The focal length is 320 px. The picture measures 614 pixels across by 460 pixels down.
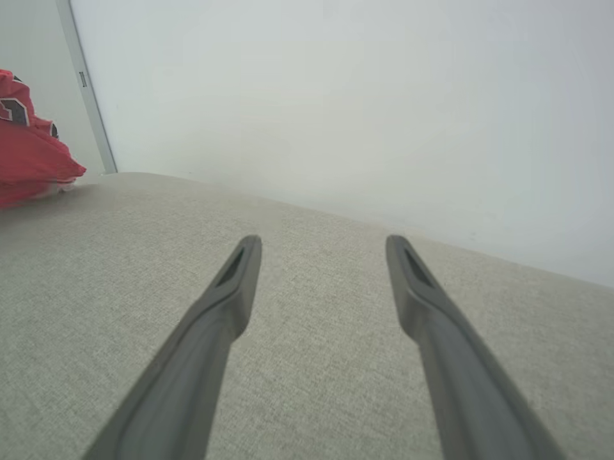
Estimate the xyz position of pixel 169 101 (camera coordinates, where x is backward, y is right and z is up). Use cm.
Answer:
(-71.0, -30.9, 29.2)

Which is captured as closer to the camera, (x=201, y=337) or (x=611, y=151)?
(x=201, y=337)

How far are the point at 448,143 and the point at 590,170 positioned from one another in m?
0.176

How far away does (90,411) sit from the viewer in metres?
0.175

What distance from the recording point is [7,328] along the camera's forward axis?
22.9 cm

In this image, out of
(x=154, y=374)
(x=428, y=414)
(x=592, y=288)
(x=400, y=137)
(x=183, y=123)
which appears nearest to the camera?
(x=154, y=374)

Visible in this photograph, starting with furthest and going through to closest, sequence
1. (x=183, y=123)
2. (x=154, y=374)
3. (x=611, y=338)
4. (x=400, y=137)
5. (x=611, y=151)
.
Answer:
(x=183, y=123)
(x=400, y=137)
(x=611, y=151)
(x=611, y=338)
(x=154, y=374)

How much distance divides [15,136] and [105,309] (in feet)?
0.899

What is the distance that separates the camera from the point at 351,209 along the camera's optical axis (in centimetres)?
56.9

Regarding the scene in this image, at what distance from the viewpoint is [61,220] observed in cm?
38.6

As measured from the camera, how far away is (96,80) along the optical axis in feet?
2.705

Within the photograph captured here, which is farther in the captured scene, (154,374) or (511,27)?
(511,27)

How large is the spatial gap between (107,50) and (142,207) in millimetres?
590

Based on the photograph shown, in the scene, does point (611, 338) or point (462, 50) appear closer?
point (611, 338)

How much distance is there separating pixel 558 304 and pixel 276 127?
1.646ft

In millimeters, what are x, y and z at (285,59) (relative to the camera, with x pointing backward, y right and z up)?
(-520, -36, 288)

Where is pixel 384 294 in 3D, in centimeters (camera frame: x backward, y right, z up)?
(-25.5, 6.4, -5.3)

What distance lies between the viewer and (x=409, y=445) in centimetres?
15.3

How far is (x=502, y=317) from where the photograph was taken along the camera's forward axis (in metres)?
0.230

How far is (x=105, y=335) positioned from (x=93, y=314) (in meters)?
0.029

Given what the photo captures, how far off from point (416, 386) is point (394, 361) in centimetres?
2.0

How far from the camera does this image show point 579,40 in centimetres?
32.0

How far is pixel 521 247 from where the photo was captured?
439mm
